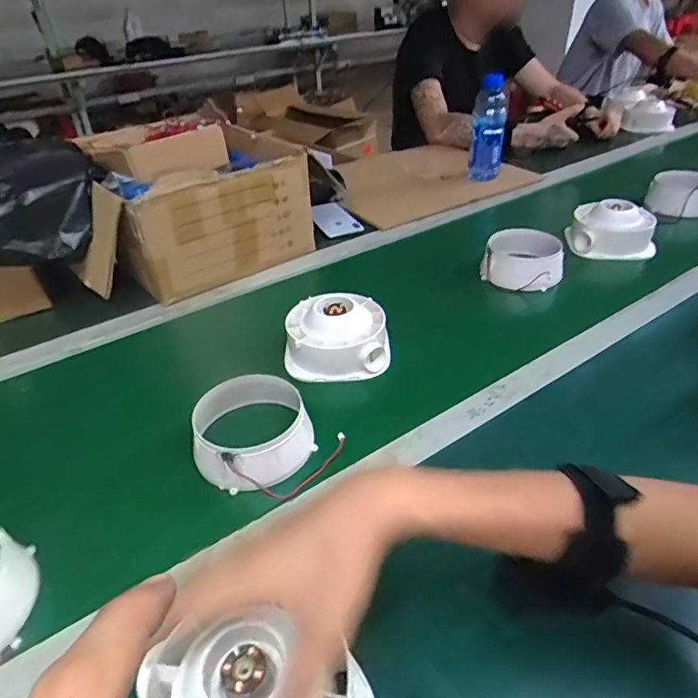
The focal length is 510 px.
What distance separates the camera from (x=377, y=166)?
1222mm

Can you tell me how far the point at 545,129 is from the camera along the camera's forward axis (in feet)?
4.096

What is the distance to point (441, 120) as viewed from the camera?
4.421ft

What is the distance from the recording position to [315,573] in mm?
275

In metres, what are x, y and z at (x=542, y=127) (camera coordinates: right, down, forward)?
(0.471, -0.539, 1.245)

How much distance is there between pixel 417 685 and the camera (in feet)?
1.173

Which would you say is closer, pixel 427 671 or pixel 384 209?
pixel 427 671

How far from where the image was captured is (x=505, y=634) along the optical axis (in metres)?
0.368

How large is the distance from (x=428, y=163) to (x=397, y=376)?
20.68 inches

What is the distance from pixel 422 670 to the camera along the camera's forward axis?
1.188 feet

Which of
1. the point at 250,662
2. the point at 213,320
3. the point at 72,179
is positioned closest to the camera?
the point at 250,662

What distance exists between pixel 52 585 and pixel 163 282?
740 mm

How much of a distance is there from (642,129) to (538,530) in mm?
1436

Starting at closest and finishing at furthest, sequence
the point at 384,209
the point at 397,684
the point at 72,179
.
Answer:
the point at 397,684
the point at 72,179
the point at 384,209

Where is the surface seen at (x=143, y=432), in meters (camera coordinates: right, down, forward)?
(-0.448, 0.183, 1.116)

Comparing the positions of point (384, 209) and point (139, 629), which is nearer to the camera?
point (139, 629)

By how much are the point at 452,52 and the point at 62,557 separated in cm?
164.4

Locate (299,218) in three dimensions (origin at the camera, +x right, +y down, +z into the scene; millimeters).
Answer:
(-83, -220, 863)

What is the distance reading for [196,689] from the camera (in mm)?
308

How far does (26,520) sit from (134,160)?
0.749 m

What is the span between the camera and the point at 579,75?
1.882 m

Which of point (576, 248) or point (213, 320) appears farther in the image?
point (213, 320)

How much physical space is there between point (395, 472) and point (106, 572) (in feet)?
3.443
